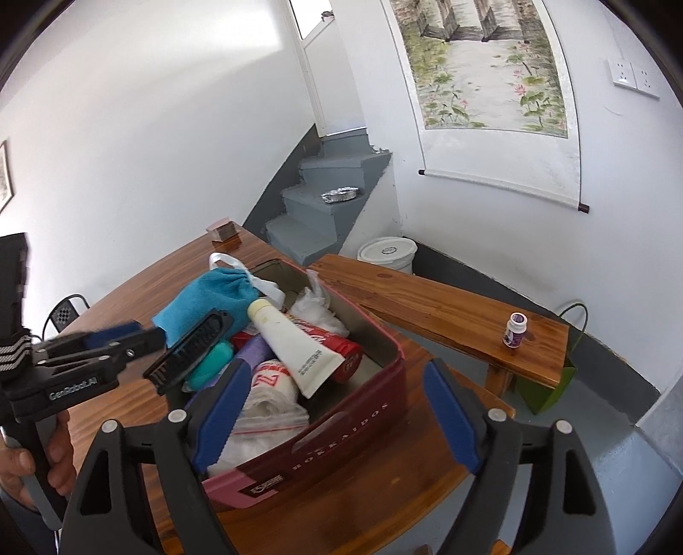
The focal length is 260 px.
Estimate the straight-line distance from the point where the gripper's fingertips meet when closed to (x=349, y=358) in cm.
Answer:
8.0

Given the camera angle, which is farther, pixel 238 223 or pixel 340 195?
pixel 238 223

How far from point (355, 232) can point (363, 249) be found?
11.4 centimetres

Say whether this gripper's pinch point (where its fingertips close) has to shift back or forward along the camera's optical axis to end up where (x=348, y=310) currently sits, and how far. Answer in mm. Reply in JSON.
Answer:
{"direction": "forward", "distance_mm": 107}

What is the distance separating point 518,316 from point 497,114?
66.8cm

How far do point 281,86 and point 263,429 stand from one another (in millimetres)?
2241

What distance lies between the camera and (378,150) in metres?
1.303

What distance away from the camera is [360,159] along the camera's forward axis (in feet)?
4.286

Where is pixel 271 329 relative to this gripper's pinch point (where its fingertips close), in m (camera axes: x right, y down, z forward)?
(-0.054, -0.006, 0.084)

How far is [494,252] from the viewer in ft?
3.112

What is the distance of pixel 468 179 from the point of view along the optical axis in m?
0.881

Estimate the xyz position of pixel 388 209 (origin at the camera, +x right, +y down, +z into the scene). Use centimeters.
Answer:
(30.0, -46.7, 141.1)

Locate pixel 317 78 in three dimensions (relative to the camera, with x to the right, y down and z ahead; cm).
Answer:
(-13.1, -158.0, 146.5)

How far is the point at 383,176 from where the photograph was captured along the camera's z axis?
1.300 metres

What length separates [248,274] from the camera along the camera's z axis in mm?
281

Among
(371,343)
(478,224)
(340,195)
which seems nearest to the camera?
(371,343)

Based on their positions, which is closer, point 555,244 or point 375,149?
point 555,244

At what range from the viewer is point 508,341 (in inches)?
21.58

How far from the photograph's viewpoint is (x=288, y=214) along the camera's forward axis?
6.570ft

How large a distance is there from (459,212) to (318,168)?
38.95 inches

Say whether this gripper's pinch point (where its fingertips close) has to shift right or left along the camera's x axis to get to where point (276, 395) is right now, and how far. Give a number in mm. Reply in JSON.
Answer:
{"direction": "left", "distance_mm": 42}

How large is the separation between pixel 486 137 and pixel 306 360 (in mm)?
969

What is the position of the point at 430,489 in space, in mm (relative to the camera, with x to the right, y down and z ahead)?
(77, 158, 159)

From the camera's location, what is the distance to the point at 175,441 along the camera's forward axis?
0.056 m

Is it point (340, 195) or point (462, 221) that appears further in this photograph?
point (340, 195)

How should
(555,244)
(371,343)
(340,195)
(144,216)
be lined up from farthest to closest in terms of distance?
(144,216) → (340,195) → (555,244) → (371,343)

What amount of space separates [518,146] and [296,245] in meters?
1.240
